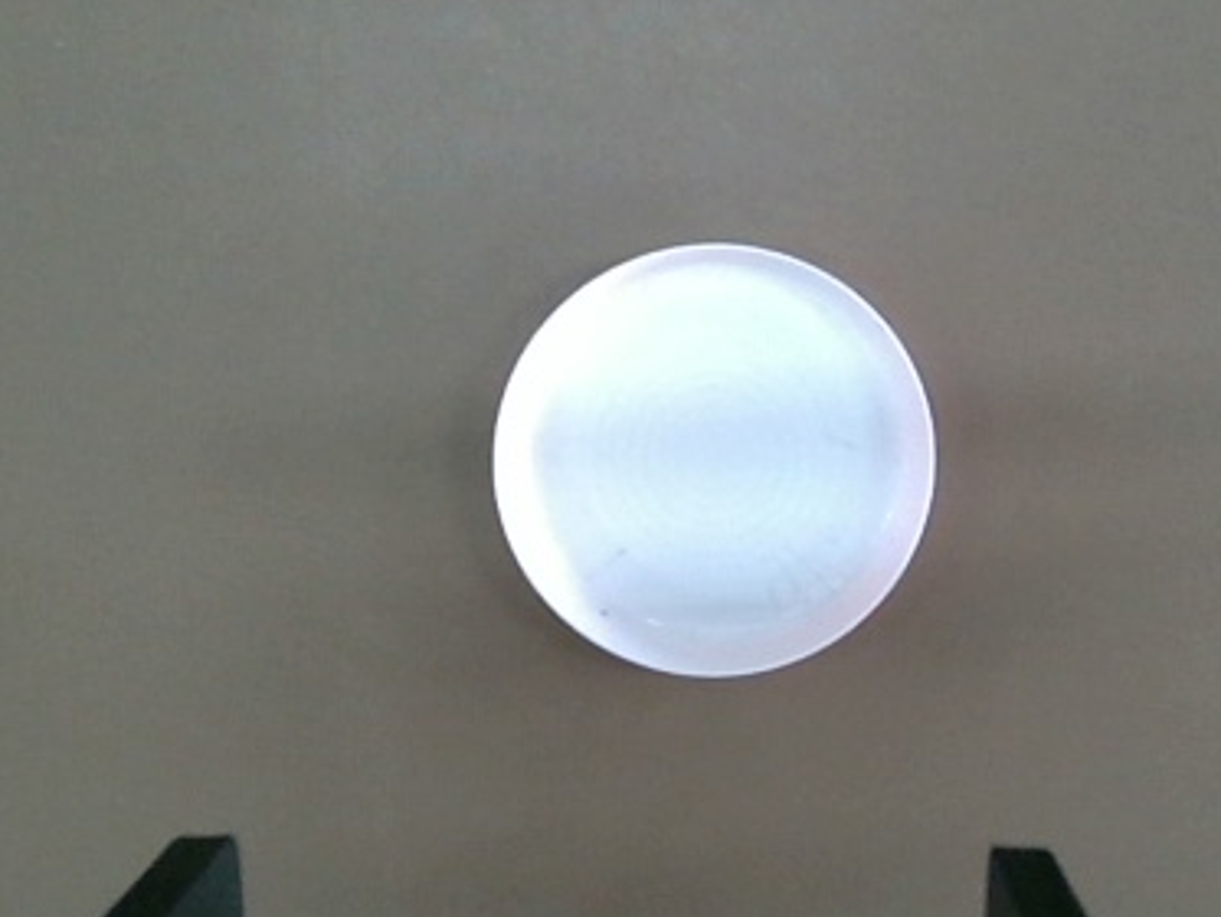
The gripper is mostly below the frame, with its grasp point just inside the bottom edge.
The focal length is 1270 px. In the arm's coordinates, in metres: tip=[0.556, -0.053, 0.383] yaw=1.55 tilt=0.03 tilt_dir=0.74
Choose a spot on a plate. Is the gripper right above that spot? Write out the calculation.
Plate: at (711, 460)
Going straight down, the gripper lands at: (658, 434)
Offset right in the image ~ 0.022 m
Offset up in the image ~ -0.011 m
Image right, in the arm's axes = (cos(yaw), sin(yaw)) = (cos(1.55), sin(1.55)) = (0.021, 1.000)
Image up, in the arm's axes = (-sin(yaw), cos(yaw)) = (-1.000, 0.021)
Move = offset right * image right + offset up * image up = 0.022 * (0.021, 1.000) + (-0.011) * (-1.000, 0.021) = (0.011, 0.022) m
New position = tip + move = (0.556, -0.053) + (0.011, 0.022) = (0.567, -0.031) m
Length of the move = sqrt(0.011**2 + 0.022**2) = 0.025 m
Lined up (within 0.02 m)? 0.025 >= 0.02, so no
